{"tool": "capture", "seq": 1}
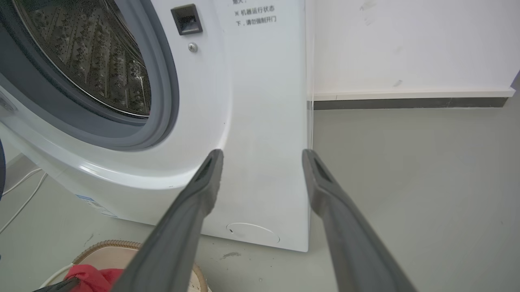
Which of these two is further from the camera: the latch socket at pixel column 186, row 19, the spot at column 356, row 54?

spot at column 356, row 54

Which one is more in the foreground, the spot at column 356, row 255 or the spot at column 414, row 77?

spot at column 356, row 255

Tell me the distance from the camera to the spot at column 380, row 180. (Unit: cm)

55.5

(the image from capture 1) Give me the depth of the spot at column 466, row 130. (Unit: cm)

62.3

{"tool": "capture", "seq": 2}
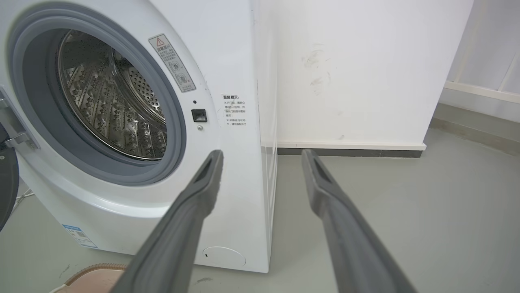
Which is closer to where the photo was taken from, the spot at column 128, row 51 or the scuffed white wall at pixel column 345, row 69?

spot at column 128, row 51

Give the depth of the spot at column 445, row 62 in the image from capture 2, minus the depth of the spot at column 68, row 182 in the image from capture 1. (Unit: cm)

24.6

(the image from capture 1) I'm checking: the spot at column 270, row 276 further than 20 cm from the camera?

yes

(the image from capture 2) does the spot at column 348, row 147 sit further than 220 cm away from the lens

no

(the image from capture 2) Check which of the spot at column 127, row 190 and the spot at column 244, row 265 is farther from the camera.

spot at column 244, row 265

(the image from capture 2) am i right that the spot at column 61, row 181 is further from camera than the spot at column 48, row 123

yes

